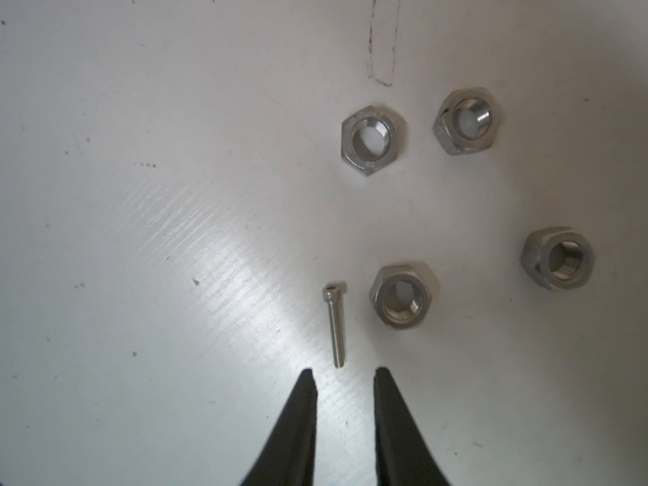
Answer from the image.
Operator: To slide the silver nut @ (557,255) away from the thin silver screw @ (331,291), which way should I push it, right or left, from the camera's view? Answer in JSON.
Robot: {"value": "right"}
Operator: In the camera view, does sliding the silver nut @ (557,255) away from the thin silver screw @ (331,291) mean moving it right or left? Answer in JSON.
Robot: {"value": "right"}
